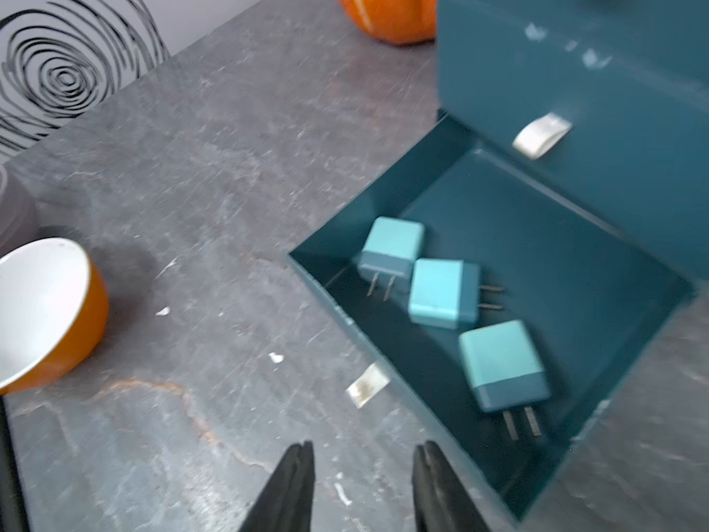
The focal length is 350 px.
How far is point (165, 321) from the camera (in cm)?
30.1
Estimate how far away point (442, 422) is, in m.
0.225
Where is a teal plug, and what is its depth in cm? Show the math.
Pixel: (504, 368)
Edge pixels: (473, 392), (544, 371)
Size in pixels = sqrt((544 - 473)^2 + (392 - 371)^2) = 74 px
Actual size ≈ 4.2 cm
Distance from the camera = focal length * actual size / size in pixels = 350 * 4.2 / 74 = 19.9 cm
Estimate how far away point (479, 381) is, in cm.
20.7
